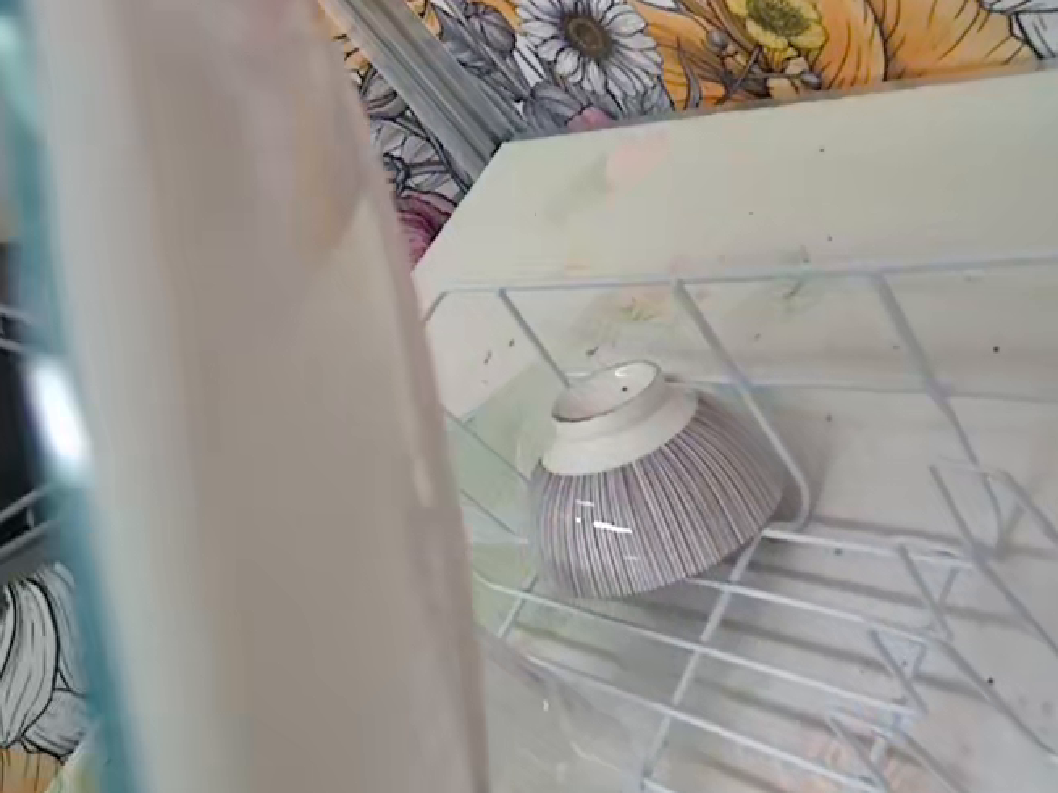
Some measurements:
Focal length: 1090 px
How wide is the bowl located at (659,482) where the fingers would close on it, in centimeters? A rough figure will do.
Maybe 9cm.
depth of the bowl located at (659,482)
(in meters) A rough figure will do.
Maybe 0.42m.
